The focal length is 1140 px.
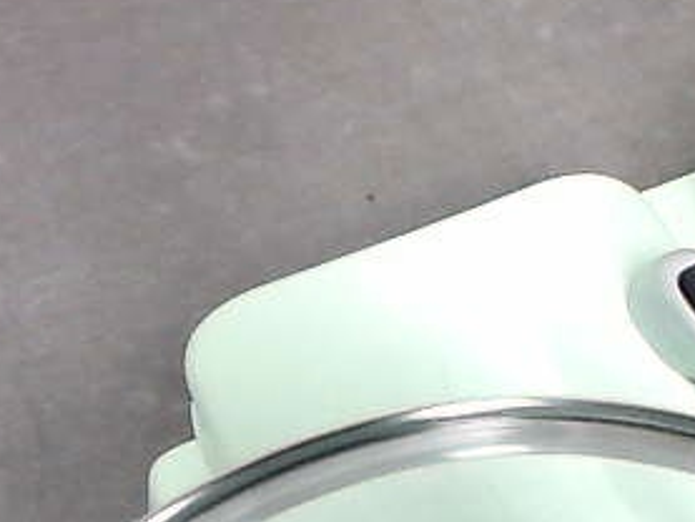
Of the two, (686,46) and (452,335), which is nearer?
(452,335)

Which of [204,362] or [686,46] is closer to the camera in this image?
[204,362]

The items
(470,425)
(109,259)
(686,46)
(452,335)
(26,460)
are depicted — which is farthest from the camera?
(686,46)

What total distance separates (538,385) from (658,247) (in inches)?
2.65

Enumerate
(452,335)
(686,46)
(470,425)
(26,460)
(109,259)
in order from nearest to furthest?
(470,425) → (452,335) → (26,460) → (109,259) → (686,46)

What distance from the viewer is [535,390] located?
341 mm

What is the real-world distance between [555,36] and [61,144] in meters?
0.23

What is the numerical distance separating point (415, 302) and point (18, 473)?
17.3 cm

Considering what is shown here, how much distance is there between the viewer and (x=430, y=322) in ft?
1.18

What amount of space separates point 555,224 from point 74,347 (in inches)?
8.05

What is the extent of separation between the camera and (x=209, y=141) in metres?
0.53

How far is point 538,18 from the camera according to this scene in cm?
56.3

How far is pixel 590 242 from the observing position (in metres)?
0.37

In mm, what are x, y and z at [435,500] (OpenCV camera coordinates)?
(24, 68, 322)

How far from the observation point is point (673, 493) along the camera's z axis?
0.31m

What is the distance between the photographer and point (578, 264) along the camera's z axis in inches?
14.45

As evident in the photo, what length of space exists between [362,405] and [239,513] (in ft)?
0.59

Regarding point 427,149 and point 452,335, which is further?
point 427,149

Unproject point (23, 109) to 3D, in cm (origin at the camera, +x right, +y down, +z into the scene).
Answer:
(-14.1, -6.6, 55.1)

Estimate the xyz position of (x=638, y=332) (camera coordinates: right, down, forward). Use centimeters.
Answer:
(9.0, 2.2, 34.9)

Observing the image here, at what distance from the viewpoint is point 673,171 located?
0.50 metres

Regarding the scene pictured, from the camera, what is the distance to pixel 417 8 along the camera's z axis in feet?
1.88
